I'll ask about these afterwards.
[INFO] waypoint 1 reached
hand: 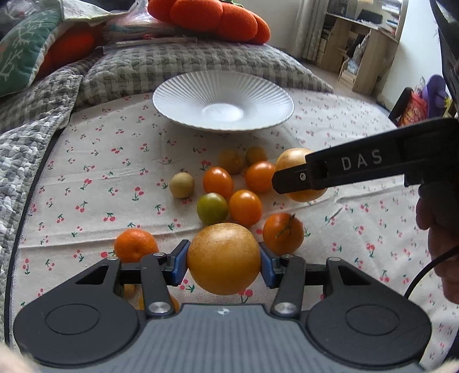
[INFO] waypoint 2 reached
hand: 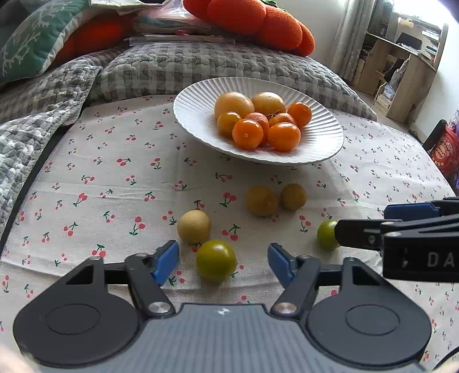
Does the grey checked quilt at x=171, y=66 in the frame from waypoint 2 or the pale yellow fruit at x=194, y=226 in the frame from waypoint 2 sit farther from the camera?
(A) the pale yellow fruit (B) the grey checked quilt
B
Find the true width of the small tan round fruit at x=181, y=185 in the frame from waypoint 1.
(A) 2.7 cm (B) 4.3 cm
A
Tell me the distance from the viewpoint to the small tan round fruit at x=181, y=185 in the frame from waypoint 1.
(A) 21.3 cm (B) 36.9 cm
A
